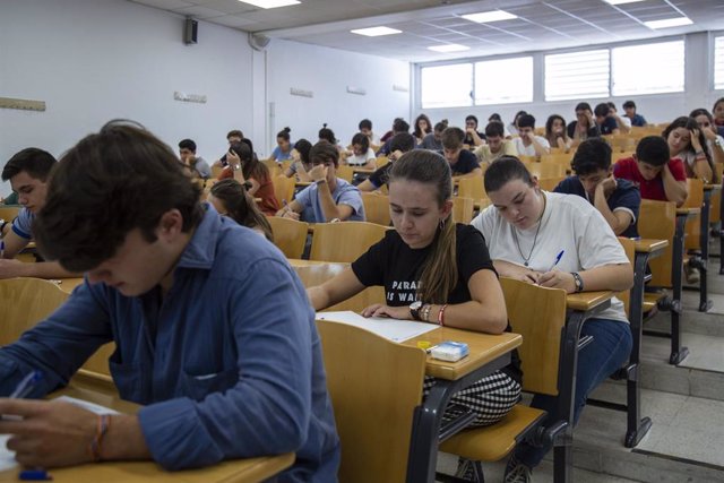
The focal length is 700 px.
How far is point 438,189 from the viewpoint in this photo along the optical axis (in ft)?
6.36

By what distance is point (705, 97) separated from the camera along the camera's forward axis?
1308 centimetres

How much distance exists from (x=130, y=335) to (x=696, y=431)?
97.4 inches

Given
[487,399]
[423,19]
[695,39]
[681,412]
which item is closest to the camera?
[487,399]

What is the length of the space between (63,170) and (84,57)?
344 inches

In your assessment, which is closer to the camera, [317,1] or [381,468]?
[381,468]

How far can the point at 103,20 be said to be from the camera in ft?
29.5

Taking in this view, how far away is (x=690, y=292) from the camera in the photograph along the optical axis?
415 centimetres

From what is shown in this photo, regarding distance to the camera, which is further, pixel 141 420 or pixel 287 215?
pixel 287 215

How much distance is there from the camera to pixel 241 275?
1046 mm

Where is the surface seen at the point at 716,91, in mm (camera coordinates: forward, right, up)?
(12984, 6611, 2805)

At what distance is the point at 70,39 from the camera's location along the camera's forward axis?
28.2 feet

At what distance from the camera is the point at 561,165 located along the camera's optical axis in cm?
590

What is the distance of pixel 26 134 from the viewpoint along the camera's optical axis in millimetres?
8234

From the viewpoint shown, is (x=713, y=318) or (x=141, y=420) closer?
(x=141, y=420)

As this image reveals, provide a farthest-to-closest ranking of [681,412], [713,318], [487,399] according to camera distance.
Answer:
1. [713,318]
2. [681,412]
3. [487,399]

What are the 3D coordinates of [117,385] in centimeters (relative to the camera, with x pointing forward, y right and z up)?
(120, -42, -25)

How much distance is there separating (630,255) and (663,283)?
2.94ft

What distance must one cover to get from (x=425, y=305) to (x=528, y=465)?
62 cm

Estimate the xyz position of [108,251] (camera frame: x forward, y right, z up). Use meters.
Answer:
(0.95, -0.34, -0.01)

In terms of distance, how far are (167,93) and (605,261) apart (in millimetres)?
8730

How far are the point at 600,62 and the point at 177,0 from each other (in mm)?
8728

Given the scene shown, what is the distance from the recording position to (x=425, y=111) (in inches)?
650
